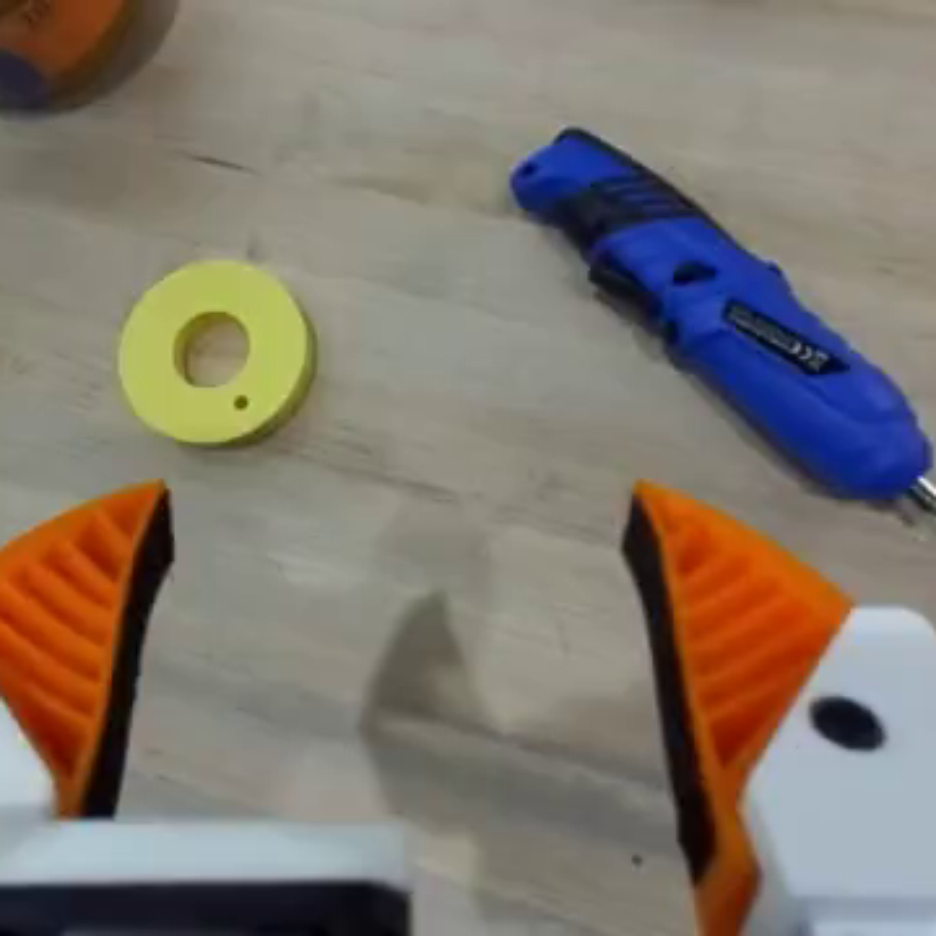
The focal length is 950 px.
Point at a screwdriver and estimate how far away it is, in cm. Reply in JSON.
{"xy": [726, 308], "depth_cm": 38.2}
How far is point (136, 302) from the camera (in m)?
0.466
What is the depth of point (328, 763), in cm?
40.4
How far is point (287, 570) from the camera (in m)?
0.425
